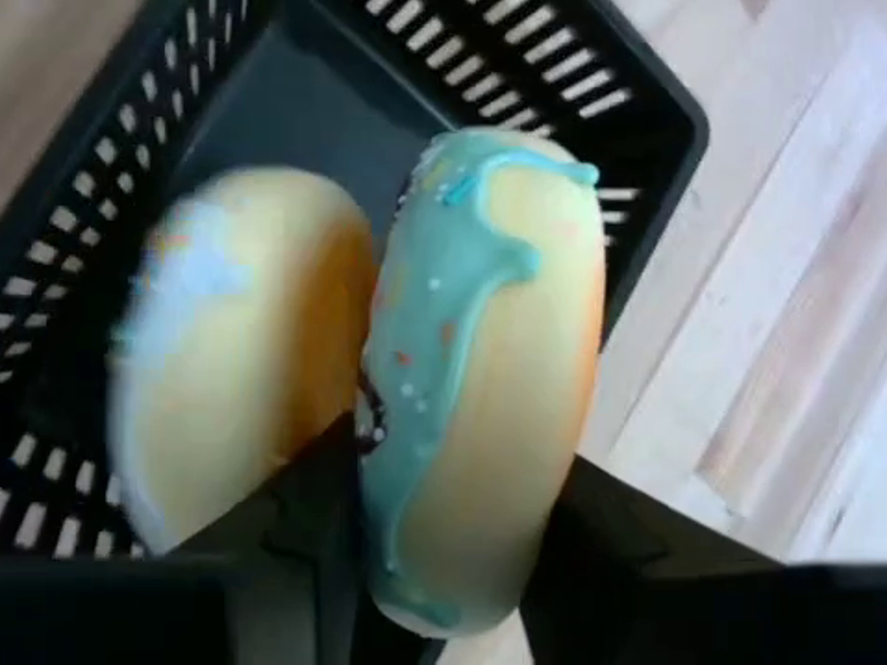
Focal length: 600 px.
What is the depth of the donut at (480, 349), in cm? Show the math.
Actual span ≈ 2.7 cm
Edges: (362, 362), (587, 407)
Apparent span = √((587 − 362)² + (407 − 362)²) = 229 px
Depth = focal length × actual span / apparent span = 600 × 2.7 / 229 = 7.1 cm
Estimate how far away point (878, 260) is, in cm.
27.0
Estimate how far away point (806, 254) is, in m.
0.25
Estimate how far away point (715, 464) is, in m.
0.24
